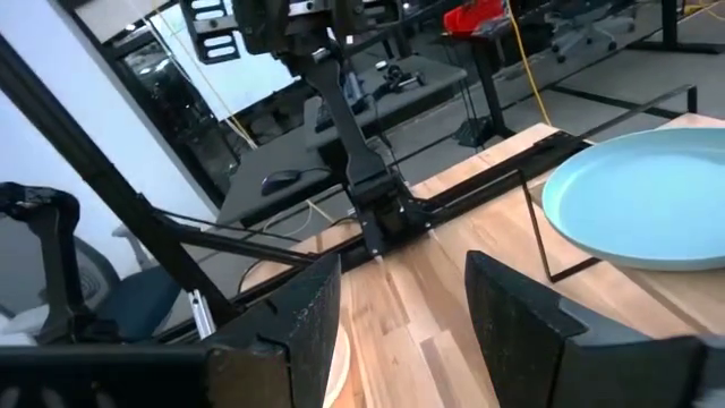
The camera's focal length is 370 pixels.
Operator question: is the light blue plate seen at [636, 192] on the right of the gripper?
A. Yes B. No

A

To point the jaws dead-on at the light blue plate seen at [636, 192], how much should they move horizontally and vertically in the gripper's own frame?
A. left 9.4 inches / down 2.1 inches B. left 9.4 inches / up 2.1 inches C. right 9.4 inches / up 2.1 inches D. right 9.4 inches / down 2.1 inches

D

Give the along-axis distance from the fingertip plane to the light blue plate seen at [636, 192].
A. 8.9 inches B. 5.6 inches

A

